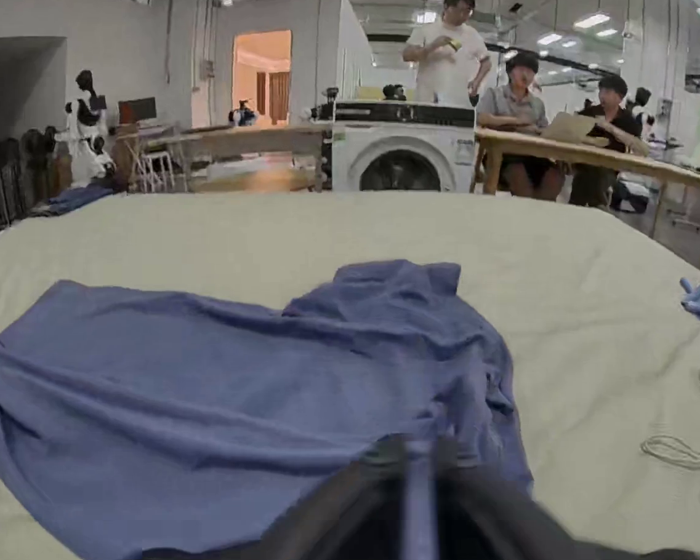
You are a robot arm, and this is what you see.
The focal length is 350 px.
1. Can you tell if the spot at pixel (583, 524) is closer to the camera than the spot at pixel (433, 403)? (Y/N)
Y
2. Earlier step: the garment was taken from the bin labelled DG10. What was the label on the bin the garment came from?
The bin was labelled DG10.
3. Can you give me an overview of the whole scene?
A blue garment is spread unevenly over a pale cloth-covered surface, with the dark gripper at the bottom of the view and a thin looped cord off to the right. Behind it are a white front-loading washing machine and some wooden tables, with one person standing and two sitting. The room looks like a workshop or lab, and a doorway at the back glows orange.
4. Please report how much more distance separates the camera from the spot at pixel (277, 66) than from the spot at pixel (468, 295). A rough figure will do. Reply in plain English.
Looks like 529 centimeters.
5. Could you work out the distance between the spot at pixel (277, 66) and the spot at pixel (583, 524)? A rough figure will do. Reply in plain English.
About 710 centimeters.
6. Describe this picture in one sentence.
A crumpled blue garment lies on a pale cloth-covered surface in front of a robot's gripper, with a white front-loading washing machine and three people in the background.
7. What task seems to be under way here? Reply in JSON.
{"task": "handling laundry, likely flattening or folding a garment", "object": "blue garment"}
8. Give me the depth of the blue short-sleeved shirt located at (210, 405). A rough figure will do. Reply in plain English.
Looks like 27 centimeters.
